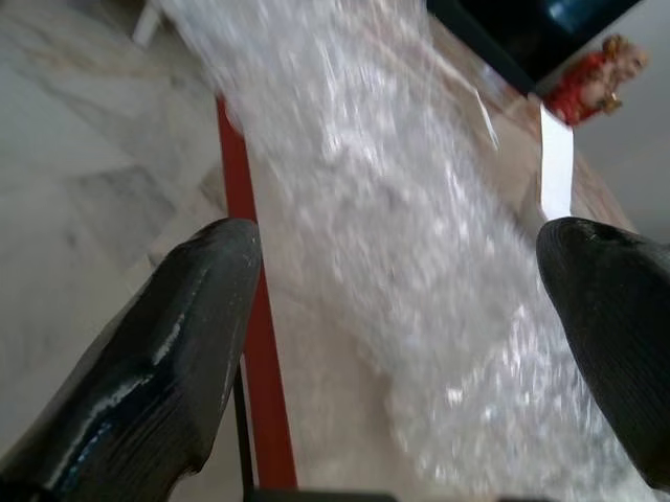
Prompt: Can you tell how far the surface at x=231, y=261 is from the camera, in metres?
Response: The depth is 0.080m.

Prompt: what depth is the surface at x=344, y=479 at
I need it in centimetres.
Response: The surface at x=344, y=479 sits about 11.7cm away.

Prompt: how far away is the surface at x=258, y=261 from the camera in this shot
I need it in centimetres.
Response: 11.6cm, roughly.

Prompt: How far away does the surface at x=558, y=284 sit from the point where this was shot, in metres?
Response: It's roughly 0.092m from the lens.

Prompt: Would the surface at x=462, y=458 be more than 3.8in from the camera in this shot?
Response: Yes.

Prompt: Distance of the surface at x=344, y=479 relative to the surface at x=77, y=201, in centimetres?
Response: Roughly 96.9cm.

